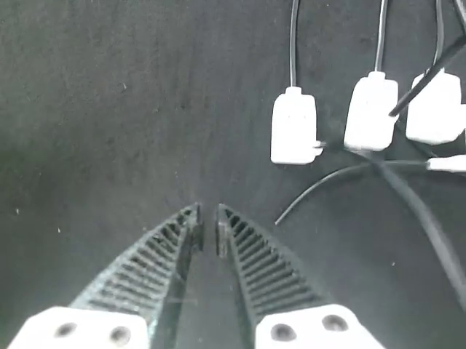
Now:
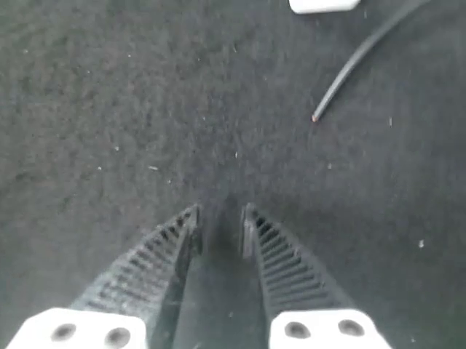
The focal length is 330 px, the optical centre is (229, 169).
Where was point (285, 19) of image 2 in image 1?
[266, 165]
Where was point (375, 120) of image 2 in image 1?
[309, 228]
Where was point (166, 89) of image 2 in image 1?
[196, 195]
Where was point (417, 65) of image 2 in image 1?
[334, 201]
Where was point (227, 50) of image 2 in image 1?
[233, 177]
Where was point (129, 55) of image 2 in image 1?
[176, 172]
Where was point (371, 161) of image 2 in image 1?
[304, 251]
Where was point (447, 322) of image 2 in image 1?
hidden
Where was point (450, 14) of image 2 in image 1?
[356, 174]
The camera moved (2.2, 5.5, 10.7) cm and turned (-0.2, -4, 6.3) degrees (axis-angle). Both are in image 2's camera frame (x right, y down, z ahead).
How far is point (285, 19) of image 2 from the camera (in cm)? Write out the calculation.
In image 1: (266, 165)
Lens distortion: small
Corrected for the turn = (266, 165) rotated by (0.2, 4, -6.3) degrees = (289, 158)
Shift in y = 158 - 19 = 139 px
Pixels from centre = 158 - 169 = -11 px
Depth = (focal length × move down - pixels from centre × move ahead) / shift = (330 × 5.5 - (-11) × 10.7) / 139 = (1815 - (-117.7)) / 139 = 1932.7 / 139 = 13.9 cm
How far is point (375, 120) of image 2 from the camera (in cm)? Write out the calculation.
In image 1: (309, 228)
Lens distortion: small
Corrected for the turn = (309, 228) rotated by (0.2, 4, -6.3) degrees = (340, 217)
Shift in y = 217 - 120 = 97 px
Pixels from centre = 217 - 169 = 48 px
Depth = (focal length × move down - pixels from centre × move ahead) / shift = (330 × 5.5 - 48 × 10.7) / 97 = (1815 - 513.6) / 97 = 1301.4 / 97 = 13.4 cm
